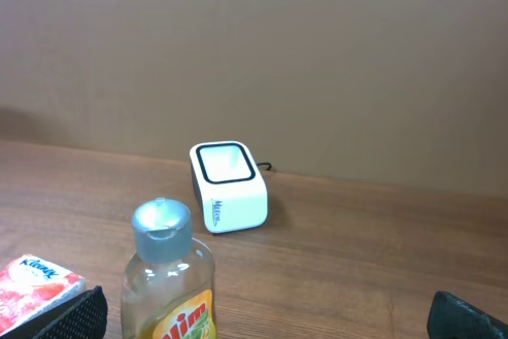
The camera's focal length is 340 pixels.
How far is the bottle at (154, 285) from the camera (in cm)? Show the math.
Real size ≈ 5.2 cm
Endpoints: (123, 286), (212, 284)
Apparent size = √((212 − 123)² + (286 − 284)²) = 89 px
Depth = focal length × real size ÷ apparent size = 340 × 5.2 ÷ 89 = 19.9 cm
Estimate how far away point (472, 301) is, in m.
0.359
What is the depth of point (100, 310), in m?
0.092
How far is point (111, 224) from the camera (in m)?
0.460
